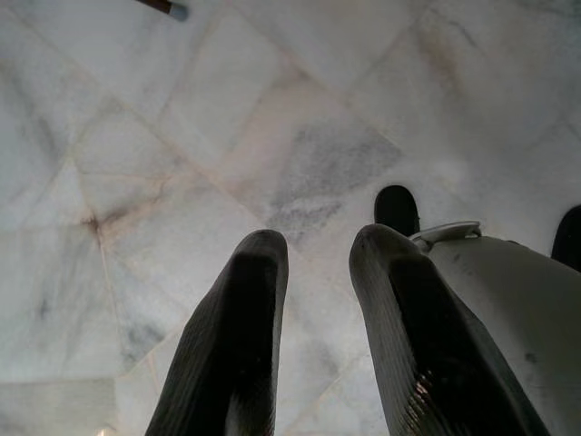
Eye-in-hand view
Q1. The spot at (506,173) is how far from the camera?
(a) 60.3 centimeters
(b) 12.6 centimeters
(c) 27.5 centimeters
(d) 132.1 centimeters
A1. a

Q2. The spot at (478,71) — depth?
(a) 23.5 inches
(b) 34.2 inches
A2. a

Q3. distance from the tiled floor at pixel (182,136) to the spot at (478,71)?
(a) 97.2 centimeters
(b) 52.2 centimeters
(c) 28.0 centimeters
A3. b

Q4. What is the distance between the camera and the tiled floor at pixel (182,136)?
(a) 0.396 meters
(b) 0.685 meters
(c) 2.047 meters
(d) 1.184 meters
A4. b

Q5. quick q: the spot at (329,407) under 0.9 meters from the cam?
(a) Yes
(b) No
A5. a

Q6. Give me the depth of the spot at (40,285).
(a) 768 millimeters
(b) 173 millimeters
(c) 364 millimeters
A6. a

